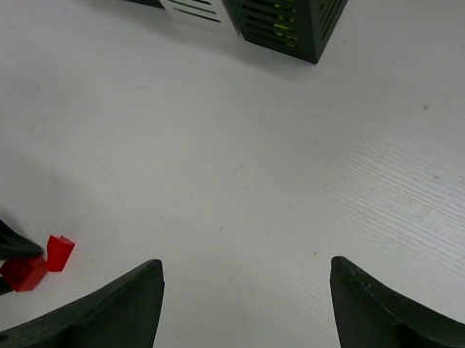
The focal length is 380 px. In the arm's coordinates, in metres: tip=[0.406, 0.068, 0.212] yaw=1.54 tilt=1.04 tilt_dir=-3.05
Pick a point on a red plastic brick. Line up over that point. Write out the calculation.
Red plastic brick: at (23, 274)
Where the gripper would land: (298, 270)
Offset right in the picture ≈ -0.265 m
Offset up in the picture ≈ -0.002 m
Picture right, in the arm's axes = (cos(yaw), sin(yaw)) = (cos(1.54), sin(1.54)) = (0.031, 1.000)
Picture up, in the arm's axes = (-sin(yaw), cos(yaw)) = (-1.000, 0.031)
Move = offset right × picture right + offset up × picture up = -0.265 × (0.031, 1.000) + (-0.002) × (-1.000, 0.031) = (-0.006, -0.265) m
New position = tip + move = (0.406, 0.068) + (-0.006, -0.265) = (0.400, -0.197) m
Length of the move = √((-0.006)² + (-0.265)²) = 0.265 m
Lined up to begin with (within 0.02 m)? 0.265 ≥ 0.02, so no
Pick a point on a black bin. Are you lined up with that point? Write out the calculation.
Black bin: at (291, 19)
Where the gripper would land: (298, 270)
Offset right in the picture ≈ 0.006 m
Offset up in the picture ≈ 0.187 m
Picture right, in the arm's axes = (cos(yaw), sin(yaw)) = (cos(1.54), sin(1.54)) = (0.031, 1.000)
Picture up, in the arm's axes = (-sin(yaw), cos(yaw)) = (-1.000, 0.031)
Move = offset right × picture right + offset up × picture up = 0.006 × (0.031, 1.000) + 0.187 × (-1.000, 0.031) = (-0.187, 0.012) m
New position = tip + move = (0.406, 0.068) + (-0.187, 0.012) = (0.219, 0.080) m
Length of the move = √((-0.187)² + 0.012²) = 0.187 m
Lined up (within 0.02 m)? 0.187 ≥ 0.02, so no
